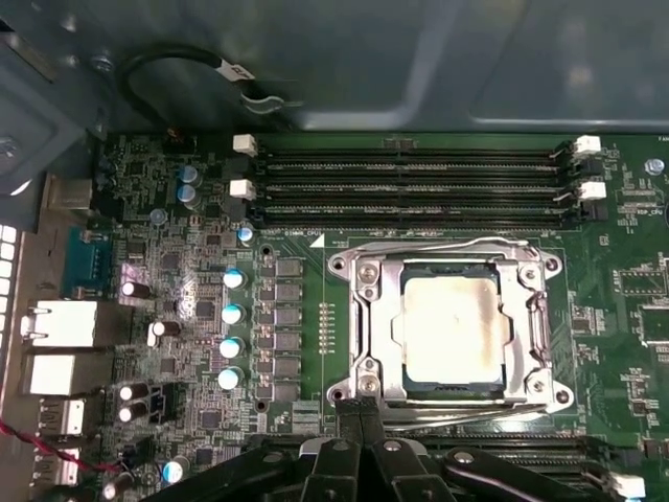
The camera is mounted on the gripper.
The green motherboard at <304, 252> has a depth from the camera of 18.4 centimeters.
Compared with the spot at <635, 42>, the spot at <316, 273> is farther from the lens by 4.7 centimeters.
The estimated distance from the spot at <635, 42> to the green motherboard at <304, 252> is 14.1 centimeters.
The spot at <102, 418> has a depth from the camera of 17.1 centimeters.
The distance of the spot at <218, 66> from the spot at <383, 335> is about 12.1 centimeters.
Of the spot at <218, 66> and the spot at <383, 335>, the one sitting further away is the spot at <383, 335>.
